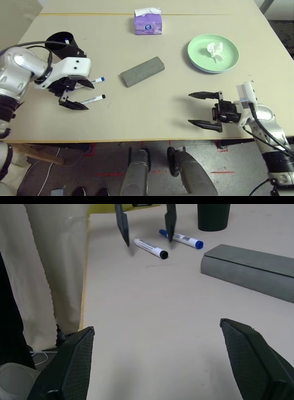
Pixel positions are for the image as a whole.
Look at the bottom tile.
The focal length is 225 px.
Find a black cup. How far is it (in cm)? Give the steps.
Position in the image: (214, 206)
Edges: (197, 207), (230, 207)
Span in pixels = 230 − 197 = 33 px
Real span ≈ 6.5 cm
Distance = focal length × real span / span in pixels = 225 × 6.5 / 33 = 44.3 cm
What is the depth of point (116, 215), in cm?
39.3
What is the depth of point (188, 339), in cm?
22.5
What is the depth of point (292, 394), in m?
0.075
